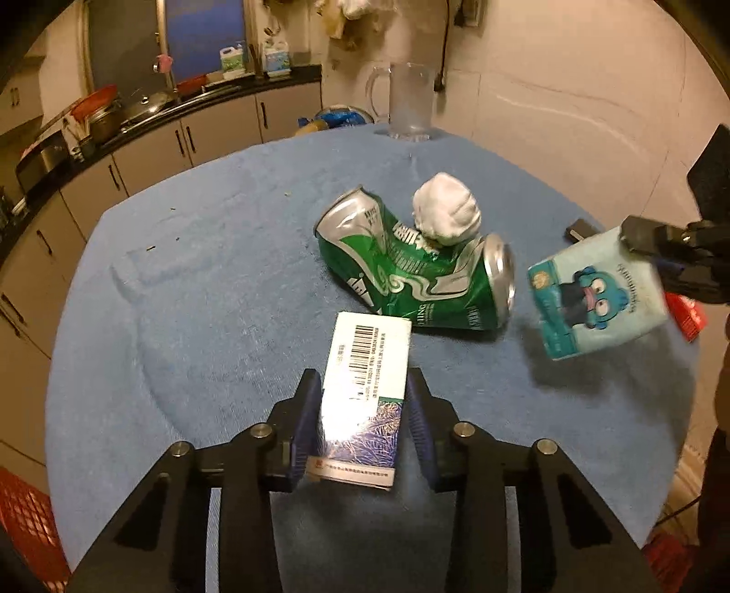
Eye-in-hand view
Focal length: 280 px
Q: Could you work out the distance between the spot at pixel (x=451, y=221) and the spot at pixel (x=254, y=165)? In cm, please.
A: 31 centimetres
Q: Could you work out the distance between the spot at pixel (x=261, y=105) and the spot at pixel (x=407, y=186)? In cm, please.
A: 118 centimetres
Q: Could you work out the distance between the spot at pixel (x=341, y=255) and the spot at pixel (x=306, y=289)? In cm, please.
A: 4 centimetres
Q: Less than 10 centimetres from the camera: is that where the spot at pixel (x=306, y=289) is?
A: no
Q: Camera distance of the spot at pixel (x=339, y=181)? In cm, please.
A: 31 centimetres
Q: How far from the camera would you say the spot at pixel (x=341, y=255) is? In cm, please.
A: 18 centimetres
